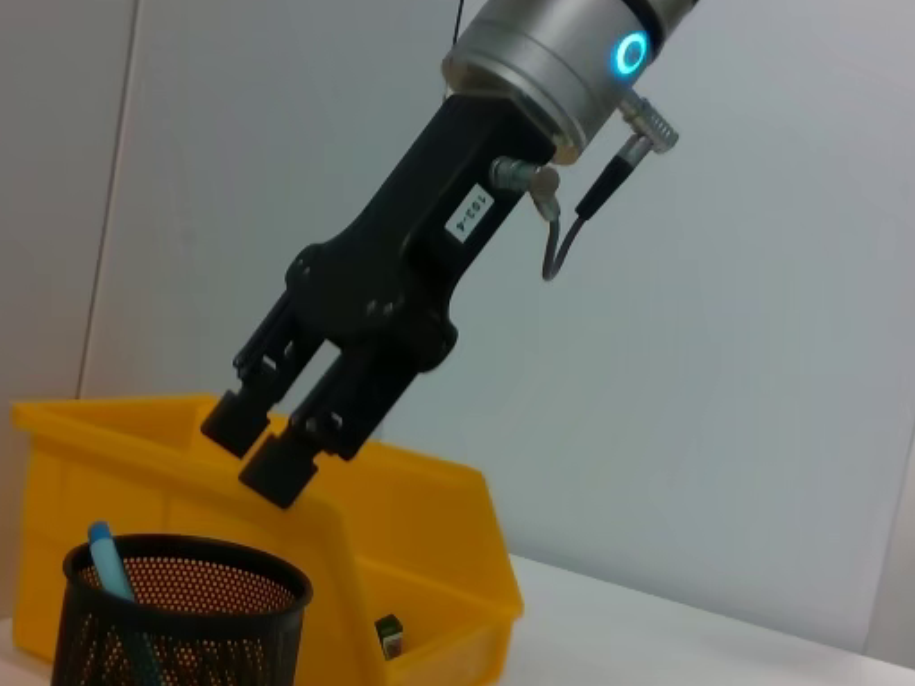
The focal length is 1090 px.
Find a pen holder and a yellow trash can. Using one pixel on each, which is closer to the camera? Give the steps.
Pen holder: at (208, 640), depth ≈ 33.2 cm
Yellow trash can: at (391, 532), depth ≈ 56.4 cm
Depths: 33.2 < 56.4
Closer to the camera: pen holder
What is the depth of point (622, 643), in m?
0.710
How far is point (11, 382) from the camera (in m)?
0.545
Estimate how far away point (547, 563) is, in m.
0.896
